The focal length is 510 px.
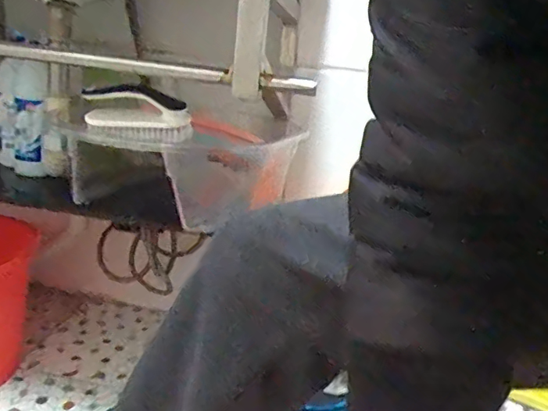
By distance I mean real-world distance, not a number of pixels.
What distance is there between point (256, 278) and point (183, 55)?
0.767 m

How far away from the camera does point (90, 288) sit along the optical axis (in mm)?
1161

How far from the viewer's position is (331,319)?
420 mm

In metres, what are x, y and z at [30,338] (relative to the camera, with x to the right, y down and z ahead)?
(-0.492, 0.269, 1.027)

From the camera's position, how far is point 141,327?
1100 millimetres

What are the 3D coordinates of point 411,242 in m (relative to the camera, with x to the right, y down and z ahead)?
(0.075, 0.020, 0.277)

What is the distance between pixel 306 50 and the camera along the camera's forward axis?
974mm

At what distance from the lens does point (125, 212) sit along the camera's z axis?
0.825 m

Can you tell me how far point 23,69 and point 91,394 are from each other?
568 mm

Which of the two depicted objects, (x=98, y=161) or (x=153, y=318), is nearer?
(x=98, y=161)

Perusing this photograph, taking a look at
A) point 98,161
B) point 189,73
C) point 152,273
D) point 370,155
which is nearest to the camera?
point 370,155

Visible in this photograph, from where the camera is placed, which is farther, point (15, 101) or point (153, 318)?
point (153, 318)

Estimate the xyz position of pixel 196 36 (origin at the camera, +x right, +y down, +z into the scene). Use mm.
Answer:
(-164, -358, 1078)

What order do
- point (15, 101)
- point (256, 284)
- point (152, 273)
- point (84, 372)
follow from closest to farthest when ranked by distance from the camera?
point (256, 284)
point (15, 101)
point (84, 372)
point (152, 273)

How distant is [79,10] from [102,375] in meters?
0.642

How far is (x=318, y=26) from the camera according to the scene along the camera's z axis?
0.975 metres

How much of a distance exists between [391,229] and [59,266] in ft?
3.182

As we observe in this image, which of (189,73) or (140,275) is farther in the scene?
(140,275)

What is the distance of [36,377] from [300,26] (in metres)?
0.797

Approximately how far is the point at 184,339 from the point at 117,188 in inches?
14.39

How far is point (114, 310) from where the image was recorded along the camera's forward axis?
1.161 meters

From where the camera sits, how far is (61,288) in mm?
1127

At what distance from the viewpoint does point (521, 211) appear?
0.263 metres
